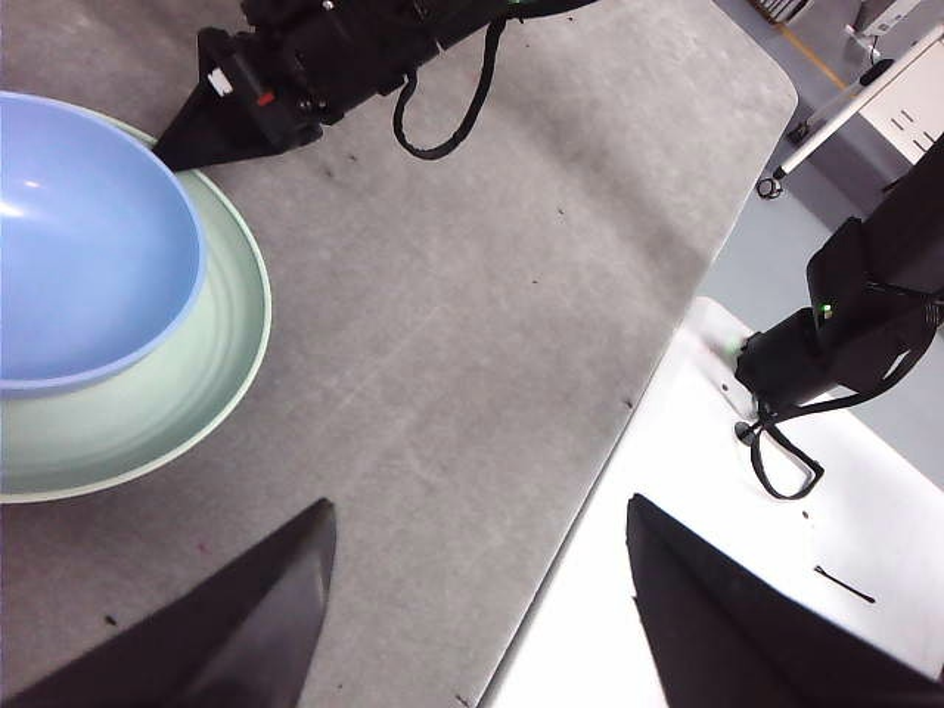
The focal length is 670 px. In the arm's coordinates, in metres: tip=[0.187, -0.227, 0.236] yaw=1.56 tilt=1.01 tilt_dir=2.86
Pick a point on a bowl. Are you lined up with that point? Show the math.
Bowl: at (81, 252)
Where the gripper would land if lowered straight down: (287, 686)
Gap right in the image ≈ -0.127 m
Gap up in the image ≈ 0.169 m
Image right, in the arm's axes = (cos(yaw), sin(yaw)) = (cos(1.56), sin(1.56)) = (0.011, 1.000)
Image up, in the arm's axes = (-sin(yaw), cos(yaw)) = (-1.000, 0.011)
Move = gap right × image right + gap up × image up = -0.127 × (0.011, 1.000) + 0.169 × (-1.000, 0.011) = (-0.170, -0.125) m
New position = tip + move = (0.187, -0.227) + (-0.170, -0.125) = (0.017, -0.352) m
Length of the move = √((-0.170)² + (-0.125)²) = 0.211 m
Lined up (within 0.02 m)? 0.211 ≥ 0.02, so no
